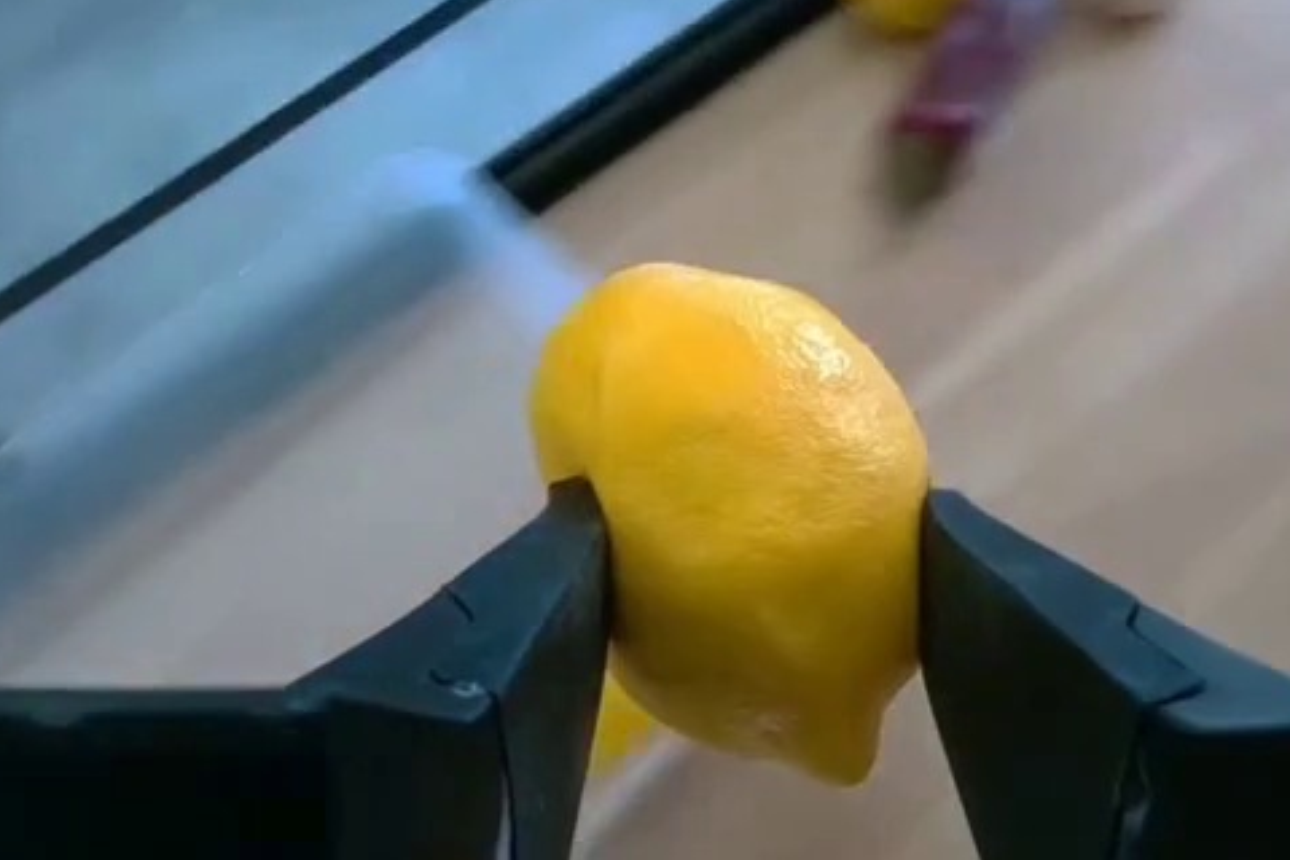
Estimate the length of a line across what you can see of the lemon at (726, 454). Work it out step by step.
Real size ≈ 5.7 cm
Edges: (709, 742), (738, 278)
Size in the image = √((738 − 709)² + (742 − 278)²) = 465 px
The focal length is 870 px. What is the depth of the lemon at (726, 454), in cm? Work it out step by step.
Distance = focal length × real size ÷ size in the image = 870 × 5.7 ÷ 465 = 10.7 cm
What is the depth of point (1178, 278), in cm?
28.8
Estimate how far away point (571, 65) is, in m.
1.59
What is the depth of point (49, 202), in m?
1.69
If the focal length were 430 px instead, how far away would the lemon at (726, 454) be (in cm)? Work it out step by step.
Distance = focal length × real size ÷ size in the image = 430 × 5.7 ÷ 465 = 5.3 cm
